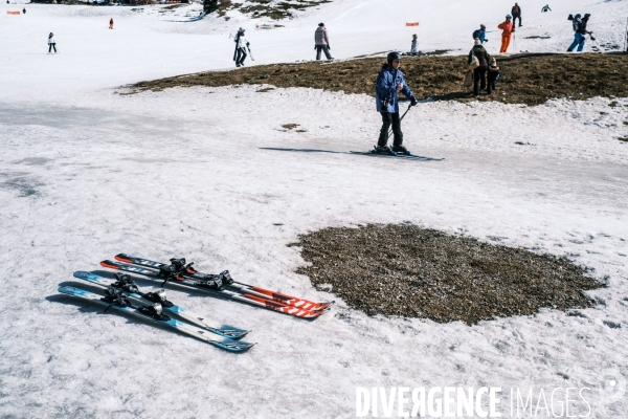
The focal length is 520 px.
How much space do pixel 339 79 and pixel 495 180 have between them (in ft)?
43.8

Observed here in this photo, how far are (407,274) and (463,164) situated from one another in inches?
305

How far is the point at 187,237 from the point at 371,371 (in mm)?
3615

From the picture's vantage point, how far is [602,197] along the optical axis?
977 cm

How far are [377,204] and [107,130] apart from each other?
34.4ft

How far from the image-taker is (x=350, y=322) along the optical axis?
15.9 feet

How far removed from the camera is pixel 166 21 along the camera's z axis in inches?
2534

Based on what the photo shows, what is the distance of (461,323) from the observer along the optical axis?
483 cm

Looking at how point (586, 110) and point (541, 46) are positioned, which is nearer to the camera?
point (586, 110)

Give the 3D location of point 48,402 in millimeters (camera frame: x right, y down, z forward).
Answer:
(-1833, 1334, 3566)

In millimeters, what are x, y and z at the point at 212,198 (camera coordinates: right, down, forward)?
(-1651, -180, 8438)

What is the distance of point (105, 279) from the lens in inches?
217

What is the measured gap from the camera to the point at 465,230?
721 centimetres

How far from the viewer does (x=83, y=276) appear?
5477 millimetres

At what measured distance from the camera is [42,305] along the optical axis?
4.98 meters

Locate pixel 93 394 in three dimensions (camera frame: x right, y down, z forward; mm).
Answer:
(-1569, 1315, 3676)

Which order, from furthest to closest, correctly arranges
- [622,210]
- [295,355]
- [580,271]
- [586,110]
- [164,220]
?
1. [586,110]
2. [622,210]
3. [164,220]
4. [580,271]
5. [295,355]

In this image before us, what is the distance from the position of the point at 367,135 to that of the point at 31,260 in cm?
1211

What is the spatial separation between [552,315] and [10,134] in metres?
14.4

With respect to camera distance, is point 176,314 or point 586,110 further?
point 586,110

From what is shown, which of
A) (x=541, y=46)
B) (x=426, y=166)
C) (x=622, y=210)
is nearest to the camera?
(x=622, y=210)

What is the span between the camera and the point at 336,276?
5.78m

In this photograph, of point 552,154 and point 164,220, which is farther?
point 552,154
